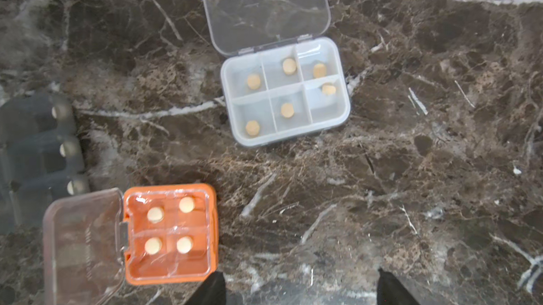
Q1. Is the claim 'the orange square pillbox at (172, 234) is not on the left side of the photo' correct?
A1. No.

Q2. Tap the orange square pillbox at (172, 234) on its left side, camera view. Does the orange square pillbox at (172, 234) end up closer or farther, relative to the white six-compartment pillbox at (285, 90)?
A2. Closer.

